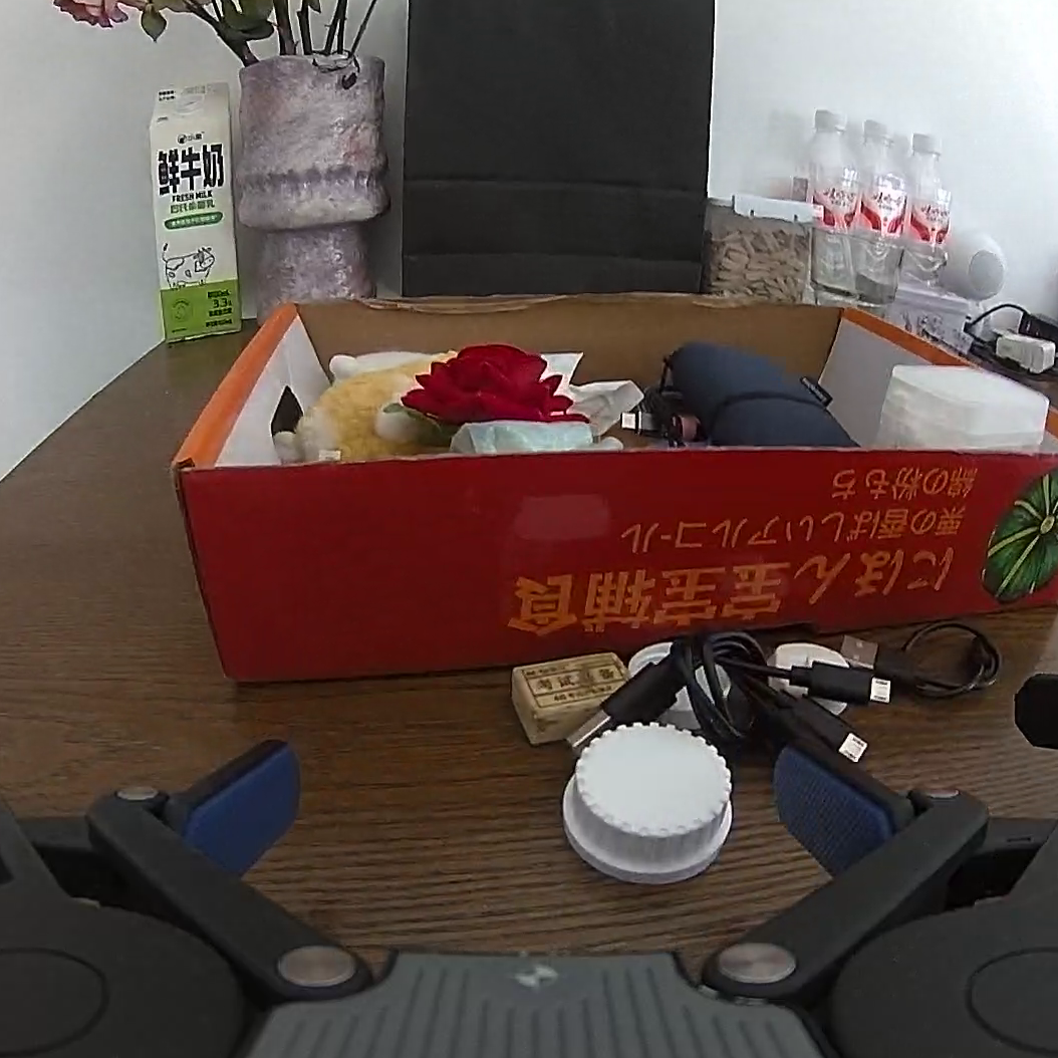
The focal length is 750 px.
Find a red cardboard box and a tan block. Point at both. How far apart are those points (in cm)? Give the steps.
Red cardboard box: at (645, 554), depth ≈ 20.6 cm
Tan block: at (569, 693), depth ≈ 19.8 cm
Offset across the image ≈ 4.3 cm
Depth offset = 20.6 − 19.8 = 0.8 cm
Total distance = √(offset across the image² + depth offset²) = √(4.3² + 0.8²) = 4.4 cm
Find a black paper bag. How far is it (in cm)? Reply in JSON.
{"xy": [558, 130], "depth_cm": 53.5}
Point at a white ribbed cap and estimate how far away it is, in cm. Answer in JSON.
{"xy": [645, 818], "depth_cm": 15.6}
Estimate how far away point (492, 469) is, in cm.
18.5
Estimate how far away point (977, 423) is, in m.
0.218
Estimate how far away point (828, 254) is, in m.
0.584
